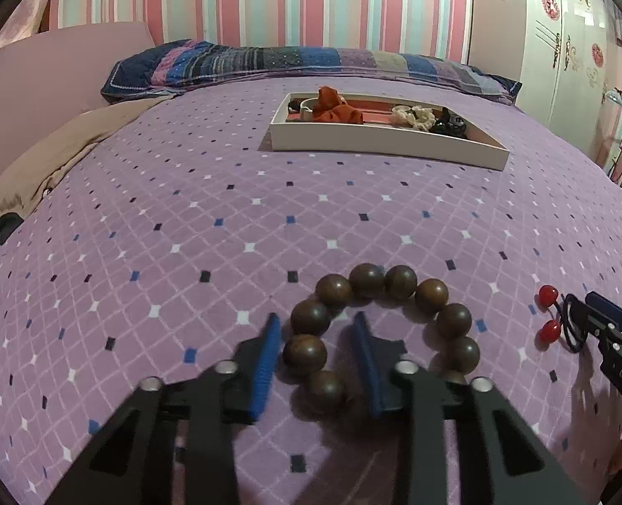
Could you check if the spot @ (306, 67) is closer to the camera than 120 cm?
yes
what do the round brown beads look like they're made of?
They look like polished wood.
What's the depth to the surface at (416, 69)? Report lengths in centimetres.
92.2 cm
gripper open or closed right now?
Open, with a gap between the jaws.
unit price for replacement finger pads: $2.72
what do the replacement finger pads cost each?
They cost $2.72 each.
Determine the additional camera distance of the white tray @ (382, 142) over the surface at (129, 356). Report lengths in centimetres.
17.5 cm
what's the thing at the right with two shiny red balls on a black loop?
It looks like a hair tie with red beads on it.
